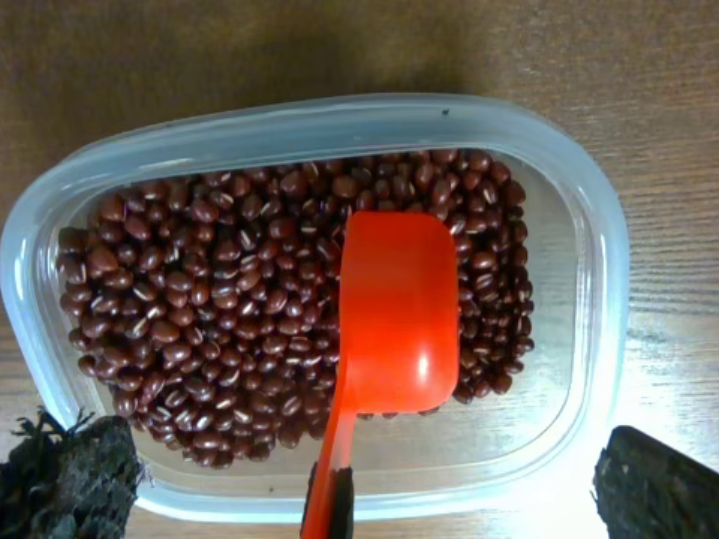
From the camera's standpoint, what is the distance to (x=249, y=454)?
0.16m

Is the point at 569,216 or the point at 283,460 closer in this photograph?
the point at 569,216

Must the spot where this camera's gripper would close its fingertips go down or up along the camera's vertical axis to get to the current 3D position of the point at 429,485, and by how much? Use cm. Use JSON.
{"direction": "down", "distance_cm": 3.2}

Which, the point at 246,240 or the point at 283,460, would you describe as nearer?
the point at 246,240

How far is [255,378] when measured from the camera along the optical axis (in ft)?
0.50

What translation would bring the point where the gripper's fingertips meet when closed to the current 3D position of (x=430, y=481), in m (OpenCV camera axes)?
(0.019, 0.030, 0.053)

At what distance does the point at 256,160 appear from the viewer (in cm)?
12.0

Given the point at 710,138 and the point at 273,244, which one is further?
the point at 710,138

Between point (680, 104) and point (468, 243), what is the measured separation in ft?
0.33

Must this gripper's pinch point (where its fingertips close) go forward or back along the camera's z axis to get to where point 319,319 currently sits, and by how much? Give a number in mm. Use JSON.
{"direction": "forward", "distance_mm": 52}

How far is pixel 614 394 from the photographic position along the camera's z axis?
0.419 ft

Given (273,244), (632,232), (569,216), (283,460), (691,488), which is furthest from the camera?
(632,232)

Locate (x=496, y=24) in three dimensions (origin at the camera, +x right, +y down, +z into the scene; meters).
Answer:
(0.047, -0.084, 0.165)

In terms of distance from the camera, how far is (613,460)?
9.0cm

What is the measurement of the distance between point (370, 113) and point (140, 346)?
0.307 ft

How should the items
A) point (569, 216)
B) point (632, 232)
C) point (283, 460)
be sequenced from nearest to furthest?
1. point (569, 216)
2. point (283, 460)
3. point (632, 232)

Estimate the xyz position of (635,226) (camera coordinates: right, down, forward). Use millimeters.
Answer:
(108, -17, 185)

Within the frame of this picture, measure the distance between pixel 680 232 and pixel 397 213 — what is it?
0.408ft

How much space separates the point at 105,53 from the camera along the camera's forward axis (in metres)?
0.18

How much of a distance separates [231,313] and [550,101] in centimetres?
13.2

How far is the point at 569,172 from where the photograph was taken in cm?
11.0

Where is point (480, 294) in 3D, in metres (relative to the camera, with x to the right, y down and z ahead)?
(0.038, 0.008, 0.151)

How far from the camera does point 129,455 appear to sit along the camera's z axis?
9.4 centimetres

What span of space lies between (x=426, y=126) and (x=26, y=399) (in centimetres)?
23.7

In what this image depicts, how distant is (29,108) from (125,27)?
0.166 ft

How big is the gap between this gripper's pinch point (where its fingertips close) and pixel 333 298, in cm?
5.8

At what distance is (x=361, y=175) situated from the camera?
5.58 inches
